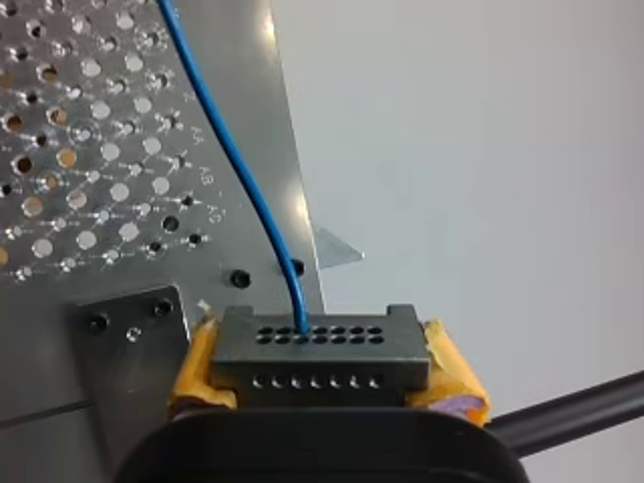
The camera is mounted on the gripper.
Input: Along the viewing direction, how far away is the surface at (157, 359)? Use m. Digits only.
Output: 0.300
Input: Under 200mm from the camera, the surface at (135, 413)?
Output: No
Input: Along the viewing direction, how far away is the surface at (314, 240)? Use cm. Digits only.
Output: 32.7
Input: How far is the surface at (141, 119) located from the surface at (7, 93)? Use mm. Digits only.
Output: 60
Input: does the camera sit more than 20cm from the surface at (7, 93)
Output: Yes
